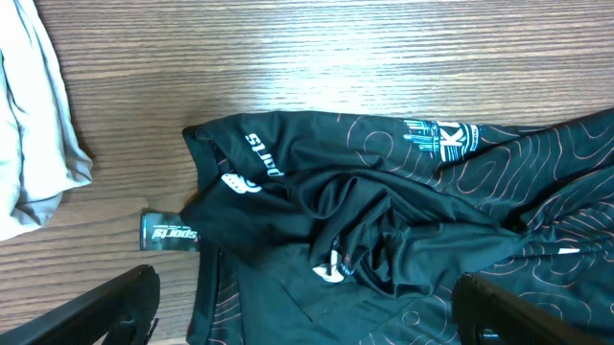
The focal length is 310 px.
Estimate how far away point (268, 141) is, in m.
0.222
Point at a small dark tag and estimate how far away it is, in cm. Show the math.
Location: (167, 235)
Edges: (169, 212), (169, 249)
Span in the image = 249 - 212 = 37 px
True span: about 2.9 cm
Distance = focal length * true span / span in the image = 310 * 2.9 / 37 = 24.3 cm
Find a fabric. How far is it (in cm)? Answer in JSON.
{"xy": [432, 199], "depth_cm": 23.9}
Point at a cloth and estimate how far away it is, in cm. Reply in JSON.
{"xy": [45, 164], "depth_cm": 19.0}
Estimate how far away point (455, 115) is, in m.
0.258
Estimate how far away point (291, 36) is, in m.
0.229
